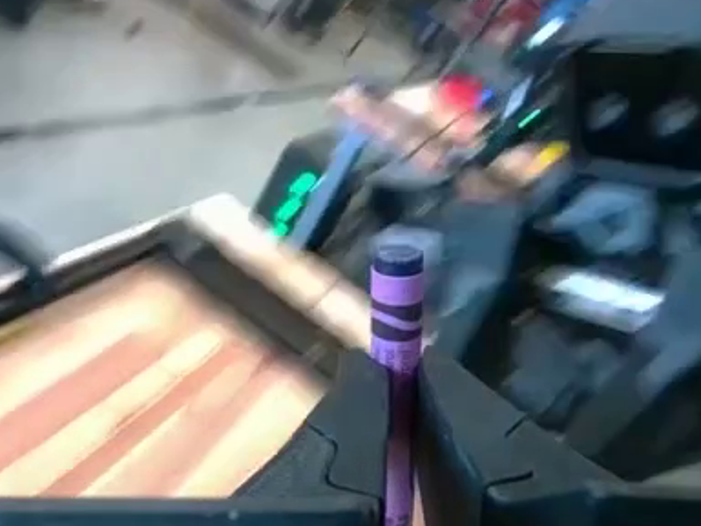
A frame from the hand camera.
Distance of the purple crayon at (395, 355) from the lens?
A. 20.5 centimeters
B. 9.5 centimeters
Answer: B
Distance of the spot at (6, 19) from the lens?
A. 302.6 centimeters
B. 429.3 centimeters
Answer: A
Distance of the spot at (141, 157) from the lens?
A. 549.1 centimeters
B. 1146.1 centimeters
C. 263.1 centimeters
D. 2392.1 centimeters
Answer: C
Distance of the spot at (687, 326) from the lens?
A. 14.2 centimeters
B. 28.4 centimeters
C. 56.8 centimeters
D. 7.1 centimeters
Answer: A
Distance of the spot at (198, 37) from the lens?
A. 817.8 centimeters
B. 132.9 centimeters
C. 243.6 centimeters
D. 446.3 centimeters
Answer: D
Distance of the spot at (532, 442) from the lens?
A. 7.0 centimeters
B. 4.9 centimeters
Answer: A
